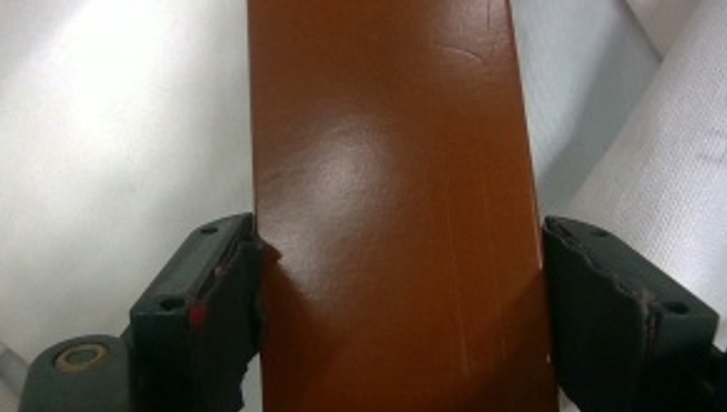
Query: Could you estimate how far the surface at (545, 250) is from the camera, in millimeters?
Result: 90 mm
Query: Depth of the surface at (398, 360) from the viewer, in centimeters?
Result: 8.5 cm
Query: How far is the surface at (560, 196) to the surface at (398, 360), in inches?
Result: 3.5 in
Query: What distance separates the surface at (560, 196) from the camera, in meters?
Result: 0.154 m
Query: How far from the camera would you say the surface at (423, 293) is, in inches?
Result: 3.5 in
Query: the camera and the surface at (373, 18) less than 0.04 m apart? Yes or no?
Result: no
